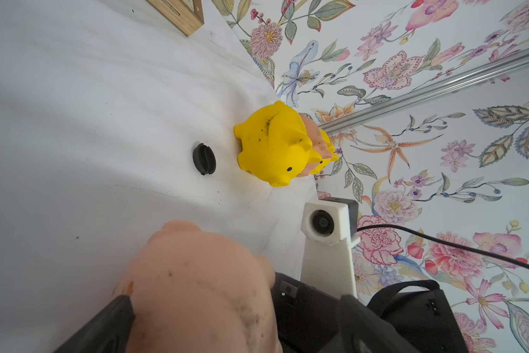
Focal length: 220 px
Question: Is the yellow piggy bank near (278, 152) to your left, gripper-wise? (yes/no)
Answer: No

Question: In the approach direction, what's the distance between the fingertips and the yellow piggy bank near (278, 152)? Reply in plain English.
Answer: The yellow piggy bank near (278, 152) lies ahead of the gripper tips, along the gripper axis, by 21.4 cm.

